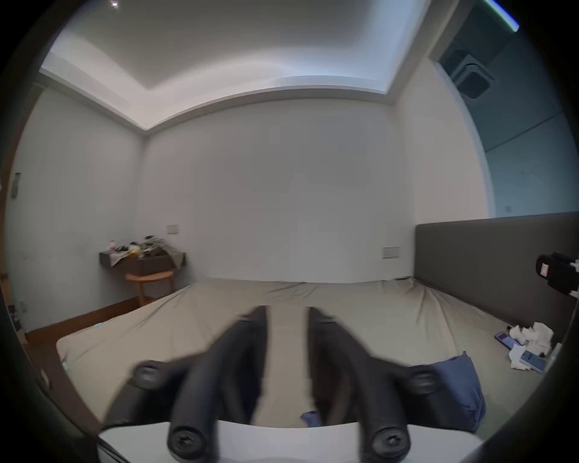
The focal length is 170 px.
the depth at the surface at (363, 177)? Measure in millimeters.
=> 1416 millimeters
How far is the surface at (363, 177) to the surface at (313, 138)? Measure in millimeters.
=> 594 millimeters
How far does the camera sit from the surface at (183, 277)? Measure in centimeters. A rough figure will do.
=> 159 centimeters
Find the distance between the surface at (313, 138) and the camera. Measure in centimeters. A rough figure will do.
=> 146 centimeters
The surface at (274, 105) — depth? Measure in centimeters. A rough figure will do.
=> 150 centimeters
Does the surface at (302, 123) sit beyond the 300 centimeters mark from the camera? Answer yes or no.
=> No
